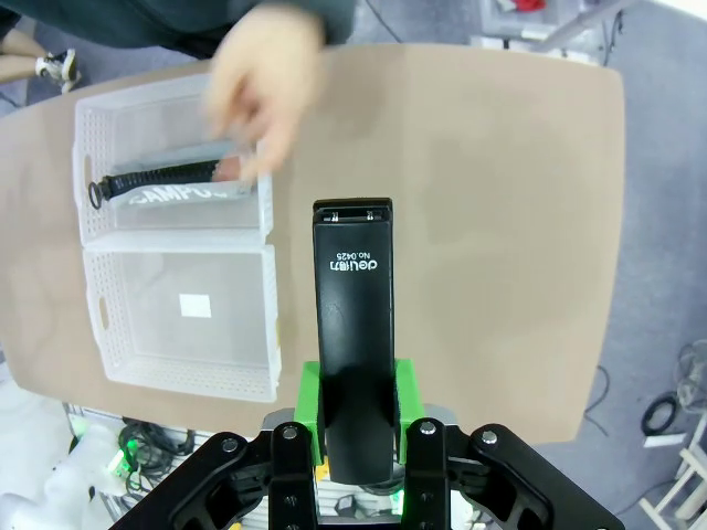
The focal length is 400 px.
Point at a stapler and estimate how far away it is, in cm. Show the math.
Location: (354, 309)
Endpoints: (318, 343), (393, 341)
Apparent span = sqrt((393 - 318)^2 + (343 - 341)^2) = 75 px
True span: about 2.5 cm
Distance = focal length * true span / apparent span = 400 * 2.5 / 75 = 13.3 cm
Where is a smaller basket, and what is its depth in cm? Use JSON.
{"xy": [84, 144], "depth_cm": 46.0}
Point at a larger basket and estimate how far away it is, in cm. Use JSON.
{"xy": [104, 321], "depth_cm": 54.5}
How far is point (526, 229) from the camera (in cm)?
50.4
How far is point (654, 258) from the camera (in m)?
1.31
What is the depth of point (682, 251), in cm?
128.5
